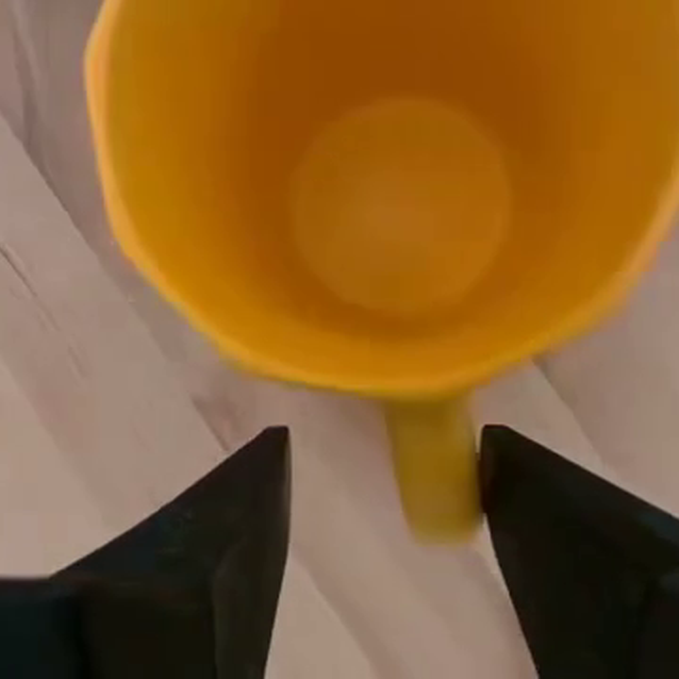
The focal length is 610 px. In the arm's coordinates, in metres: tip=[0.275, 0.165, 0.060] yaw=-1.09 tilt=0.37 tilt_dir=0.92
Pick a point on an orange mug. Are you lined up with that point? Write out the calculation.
Orange mug: pixel (400, 168)
Spot straight below the gripper: (395, 446)
Offset right in the picture ≈ -0.004 m
Offset up in the picture ≈ 0.066 m
Picture right, in the arm's axes = (cos(yaw), sin(yaw)) = (cos(-1.09), sin(-1.09)) = (0.462, -0.887)
Picture up, in the arm's axes = (-sin(yaw), cos(yaw)) = (0.887, 0.462)
Move = offset right * picture right + offset up * picture up = -0.004 * (0.462, -0.887) + 0.066 * (0.887, 0.462) = (0.057, 0.034) m
Goal = tip + move = (0.275, 0.165) + (0.057, 0.034) = (0.332, 0.199) m
Length of the move = sqrt(0.057^2 + 0.034^2) = 0.066 m
Lined up (within 0.02 m)? 0.066 >= 0.02, so no
